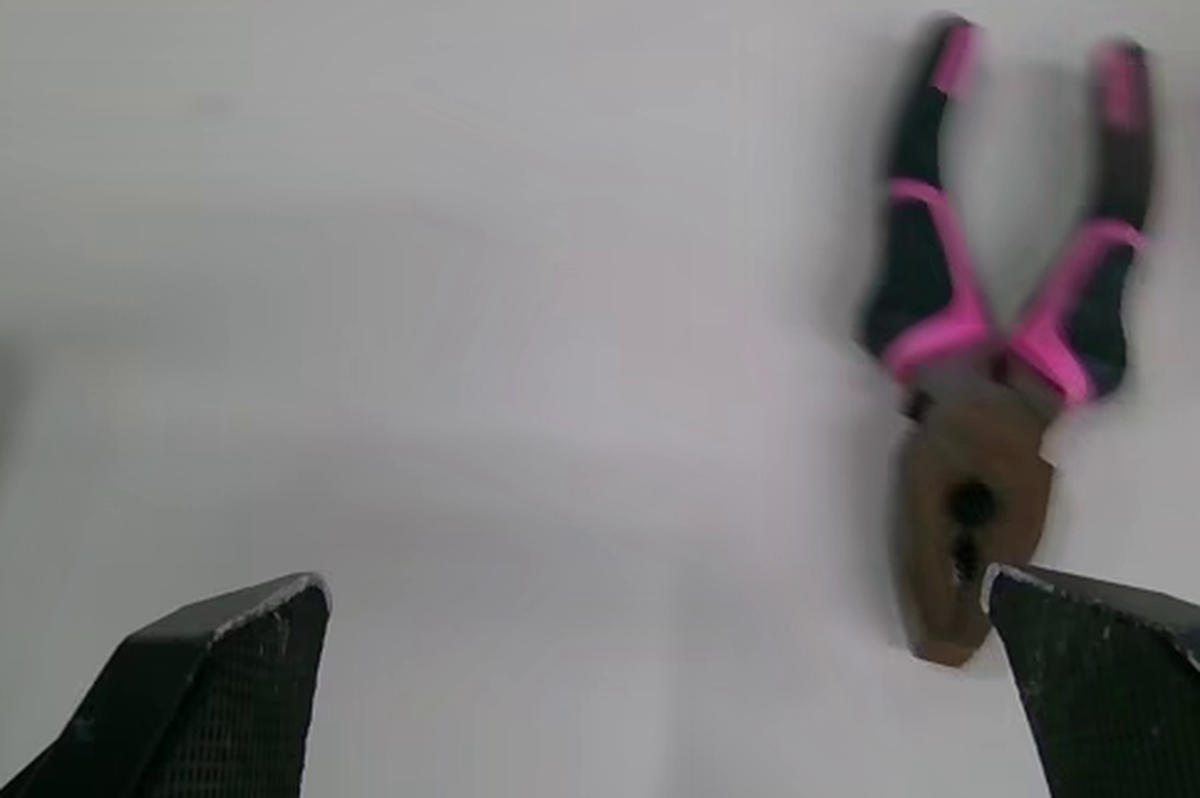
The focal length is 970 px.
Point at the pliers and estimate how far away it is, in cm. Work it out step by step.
Position in the image: (975, 479)
Edges: (858, 328), (1125, 366)
Apparent size = sqrt((1125 - 858)^2 + (366 - 328)^2) = 270 px
True size ≈ 4.9 cm
Depth = focal length * true size / apparent size = 970 * 4.9 / 270 = 17.6 cm
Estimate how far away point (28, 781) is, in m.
0.061
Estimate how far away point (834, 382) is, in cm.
18.9
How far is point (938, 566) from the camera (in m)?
0.158
